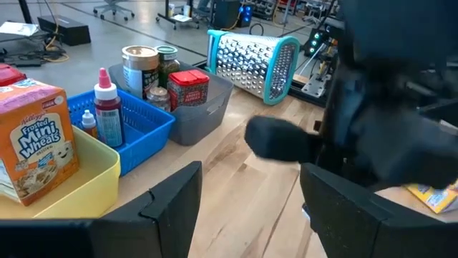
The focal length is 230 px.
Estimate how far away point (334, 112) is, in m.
0.190
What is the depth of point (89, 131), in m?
0.351
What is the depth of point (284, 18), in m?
4.890
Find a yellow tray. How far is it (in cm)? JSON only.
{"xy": [83, 197], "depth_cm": 22.4}
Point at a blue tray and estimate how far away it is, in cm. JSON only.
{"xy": [148, 122], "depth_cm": 38.0}
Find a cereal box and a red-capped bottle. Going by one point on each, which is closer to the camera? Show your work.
Cereal box: pixel (39, 160), depth ≈ 25.0 cm
Red-capped bottle: pixel (107, 101), depth ≈ 31.5 cm
Compare the depths: 25.0 < 31.5
Closer to the camera: cereal box
